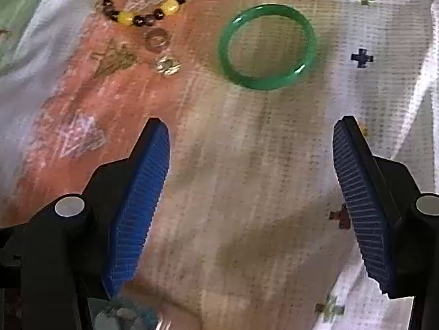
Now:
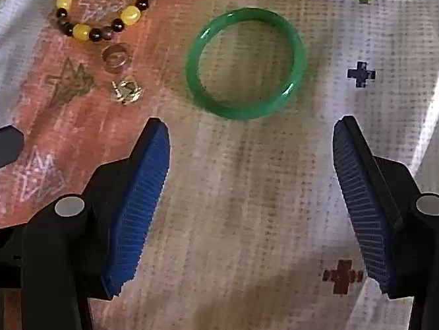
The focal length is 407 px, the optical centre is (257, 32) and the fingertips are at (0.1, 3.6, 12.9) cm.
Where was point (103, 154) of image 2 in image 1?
[142, 115]
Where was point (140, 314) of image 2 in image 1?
[167, 250]
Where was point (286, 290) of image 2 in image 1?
[298, 227]
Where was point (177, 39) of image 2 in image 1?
[210, 27]
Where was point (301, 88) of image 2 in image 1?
[313, 67]
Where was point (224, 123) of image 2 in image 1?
[248, 92]
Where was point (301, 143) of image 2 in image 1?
[312, 109]
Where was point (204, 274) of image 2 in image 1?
[227, 215]
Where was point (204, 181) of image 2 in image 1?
[230, 138]
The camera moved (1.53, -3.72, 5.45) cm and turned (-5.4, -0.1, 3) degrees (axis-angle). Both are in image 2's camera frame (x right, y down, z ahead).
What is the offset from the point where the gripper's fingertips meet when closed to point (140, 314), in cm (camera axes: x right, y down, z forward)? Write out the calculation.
Same point in image 1: (167, 250)
Lens distortion: too large to triangulate
Depth by eye ≈ 17.3 cm
Right of the camera ≈ -6.3 cm
Down from the camera ≈ 15.1 cm
Offset = (right, down, depth) − fingertips = (-6.3, 15.1, 17.3) − (0.1, 3.6, 12.9) = (-6.4, 11.5, 4.4) cm
Is that point where the fingertips would close? no
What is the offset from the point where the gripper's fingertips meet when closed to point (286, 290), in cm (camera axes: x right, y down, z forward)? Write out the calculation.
Same point in image 1: (298, 227)
Lens distortion: too large to triangulate
Depth by eye ≈ 17.4 cm
Right of the camera ≈ 1.5 cm
Down from the camera ≈ 12.9 cm
Offset = (right, down, depth) − fingertips = (1.5, 12.9, 17.4) − (0.1, 3.6, 12.9) = (1.4, 9.3, 4.5) cm
Is that point where the fingertips would close? no
